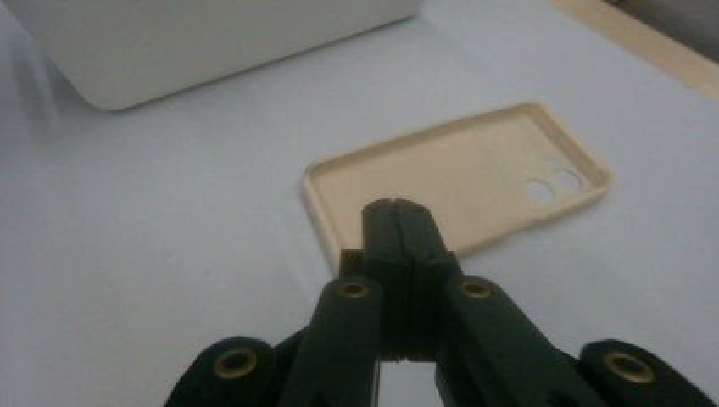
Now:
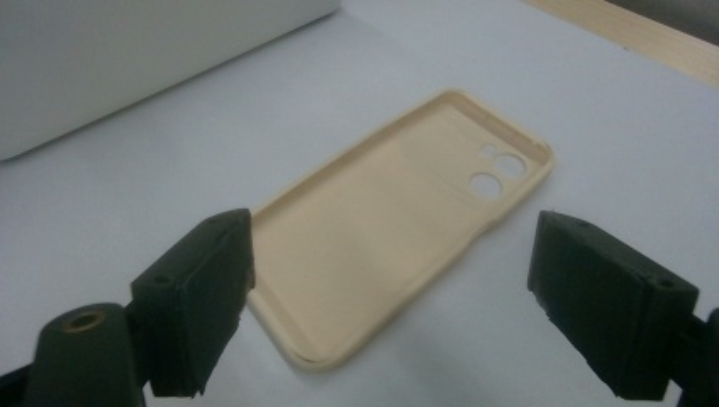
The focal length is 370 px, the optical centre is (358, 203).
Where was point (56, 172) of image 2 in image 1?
[157, 126]
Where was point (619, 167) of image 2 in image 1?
[669, 197]
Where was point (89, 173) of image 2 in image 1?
[185, 132]
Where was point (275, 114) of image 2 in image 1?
[354, 103]
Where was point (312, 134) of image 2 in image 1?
[387, 126]
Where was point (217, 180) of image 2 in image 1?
[299, 155]
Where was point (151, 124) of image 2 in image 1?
[241, 96]
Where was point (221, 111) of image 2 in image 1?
[304, 93]
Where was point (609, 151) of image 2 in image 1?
[661, 181]
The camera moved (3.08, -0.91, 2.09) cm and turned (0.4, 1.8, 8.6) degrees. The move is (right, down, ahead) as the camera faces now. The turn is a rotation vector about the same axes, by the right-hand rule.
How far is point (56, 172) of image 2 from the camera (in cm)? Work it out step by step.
In image 1: (157, 126)
Lens distortion: small
Corrected for the turn = (157, 126) rotated by (-0.4, -1.8, -8.6) degrees = (133, 160)
Shift in x = 133 - 56 = 77 px
Pixels from centre = 133 - 358 = -225 px
Depth = (focal length * move right - pixels from centre * move ahead) / shift = (370 * 3.08 - (-225) * 2.09) / 77 = (1139.6 - (-470.25)) / 77 = 1609.85 / 77 = 20.9 cm
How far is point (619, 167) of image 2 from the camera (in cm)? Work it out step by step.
In image 1: (669, 197)
Lens distortion: small
Corrected for the turn = (669, 197) rotated by (-0.4, -1.8, -8.6) degrees = (646, 155)
Shift in x = 646 - 619 = 27 px
Pixels from centre = 646 - 358 = 288 px
Depth = (focal length * move right - pixels from centre * move ahead) / shift = (370 * 3.08 - 288 * 2.09) / 27 = (1139.6 - 601.92) / 27 = 537.68 / 27 = 19.9 cm
